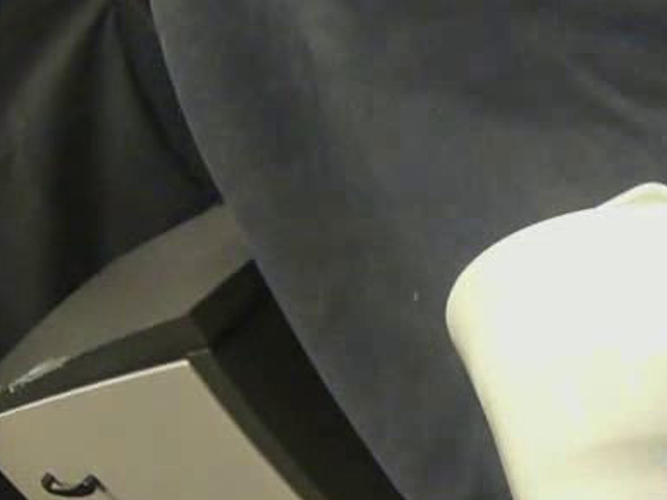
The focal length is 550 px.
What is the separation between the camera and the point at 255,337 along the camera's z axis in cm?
22.7

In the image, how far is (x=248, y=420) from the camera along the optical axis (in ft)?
0.745

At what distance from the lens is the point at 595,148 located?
0.129 meters

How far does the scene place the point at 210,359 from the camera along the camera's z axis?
214 millimetres

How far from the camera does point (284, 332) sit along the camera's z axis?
0.783 feet

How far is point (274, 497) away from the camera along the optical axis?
258mm
